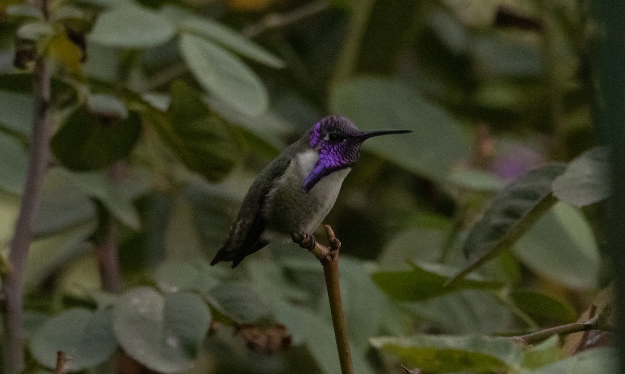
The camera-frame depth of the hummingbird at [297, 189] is 0.366 m.
